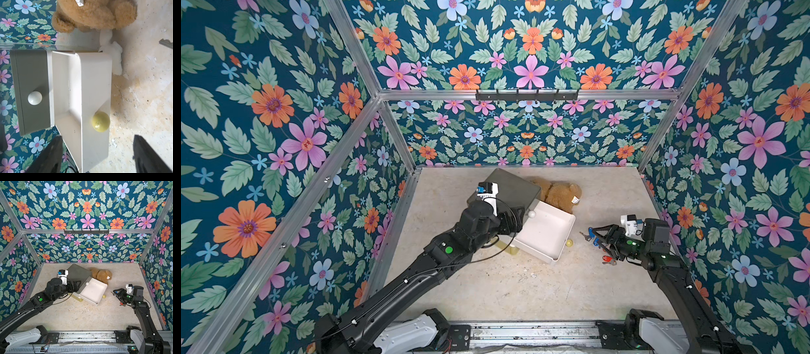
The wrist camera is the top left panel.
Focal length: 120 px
Q: Work out how far left or right the yellow knob at (100,121) is from the claw.
A: Right 8 mm
Q: What distance lies between the white knob at (34,98) and the tips of the gripper?
A: 218 mm
Q: How far is it, along the gripper's heading, from the fingertips to the yellow knob at (100,121)?
A: 68 mm
